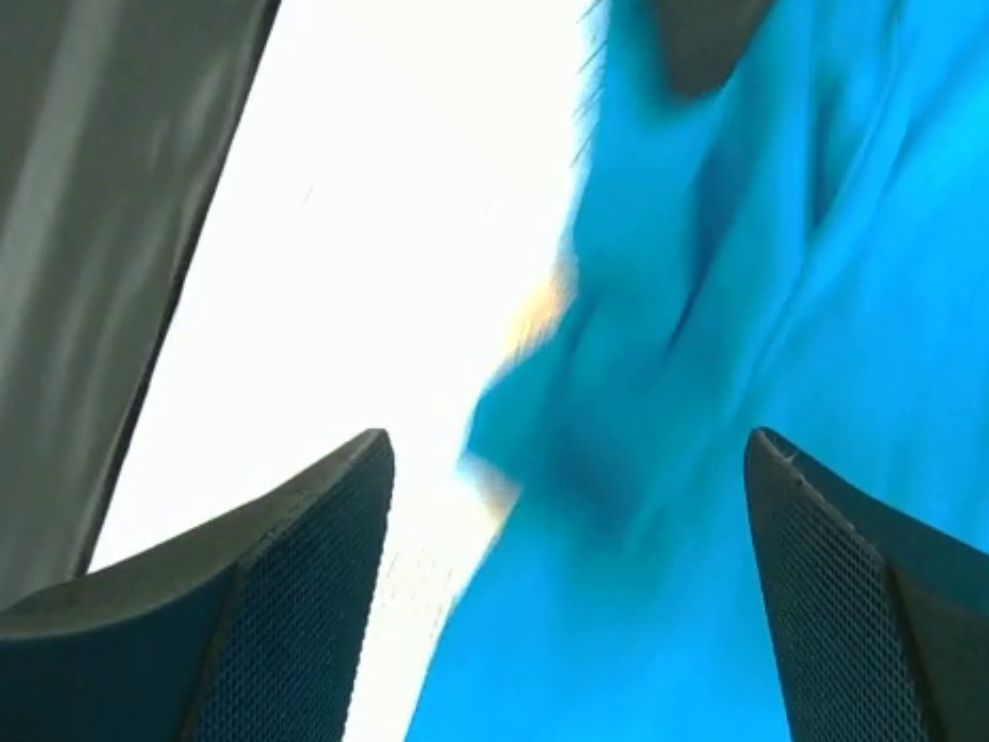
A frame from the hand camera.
Along the tool axis, the teal cloth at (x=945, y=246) sits beyond the tool tip by 6.5 cm.
For the fingers to line up with the teal cloth, the hand should shift 9.0 cm to the right.
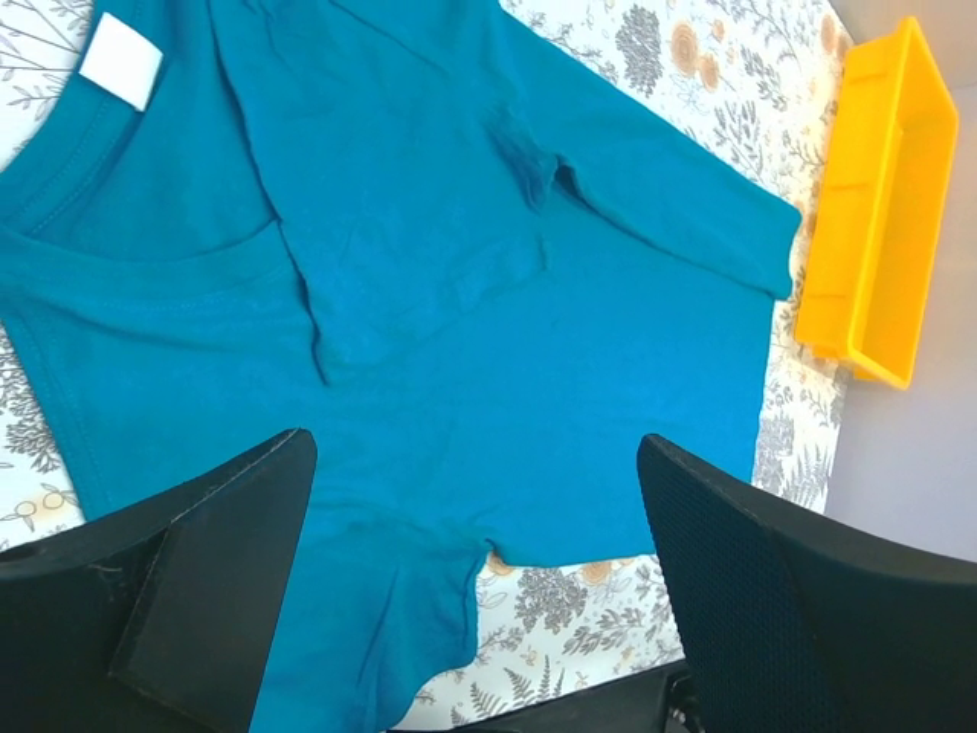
Along the tool axis, the white label sits beyond the tool tip by 15.4 cm.
For the fingers to line up with the white label, the hand should shift 13.6 cm to the left.
